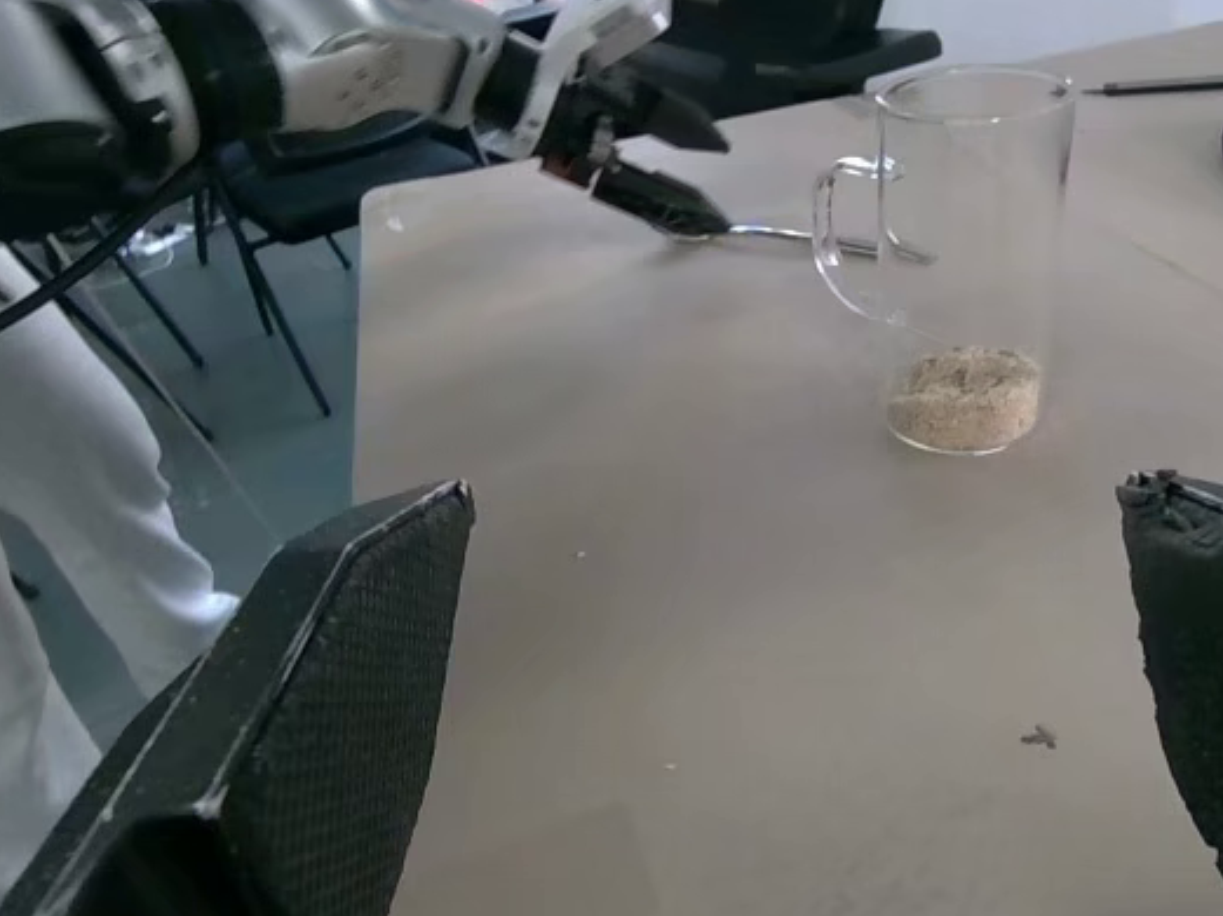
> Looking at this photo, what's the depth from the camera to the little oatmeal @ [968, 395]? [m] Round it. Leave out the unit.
0.33
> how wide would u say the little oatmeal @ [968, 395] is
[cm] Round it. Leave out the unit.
4
